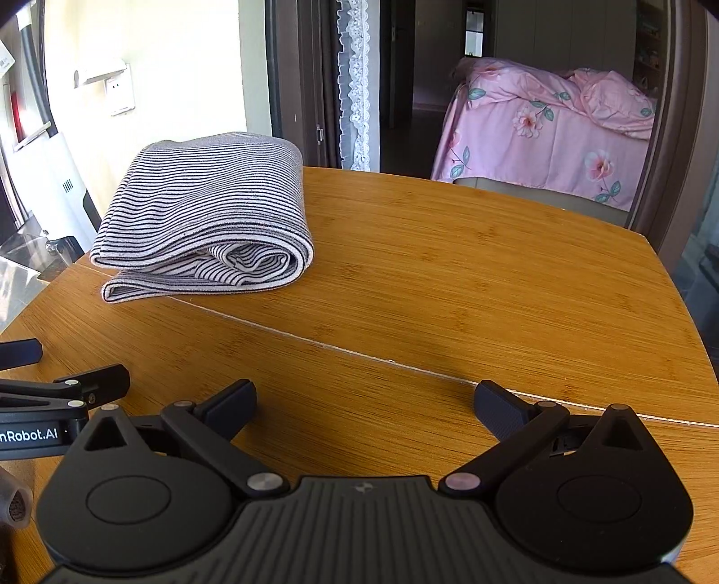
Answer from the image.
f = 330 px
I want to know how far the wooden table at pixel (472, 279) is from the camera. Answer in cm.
Approximately 22.6 cm
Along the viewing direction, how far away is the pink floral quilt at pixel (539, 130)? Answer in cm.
Approximately 89.8 cm
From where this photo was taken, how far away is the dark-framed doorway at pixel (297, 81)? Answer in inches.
Approximately 20.2 in
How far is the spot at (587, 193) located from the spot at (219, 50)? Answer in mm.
Approximately 1198 mm
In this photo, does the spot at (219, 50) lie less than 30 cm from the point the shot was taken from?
No
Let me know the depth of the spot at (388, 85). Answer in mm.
Approximately 2614 mm
